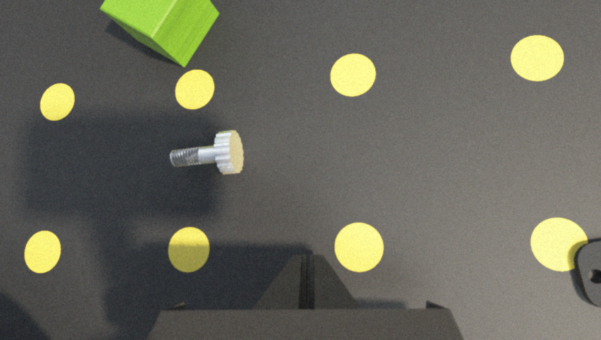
Left or right: which way must the jaws travel to line up with the cube? Answer: Left
What's the offset between my fingertips and the bolt, per axis of my own frame? Report lengths in centimeters. Answer: Left by 2.9 cm, up by 3.1 cm, forward by 1.5 cm
Which vertical adjustment, up or down in the camera picture, aims the jaws straight at the spot at pixel column 97, row 294? Answer: Down
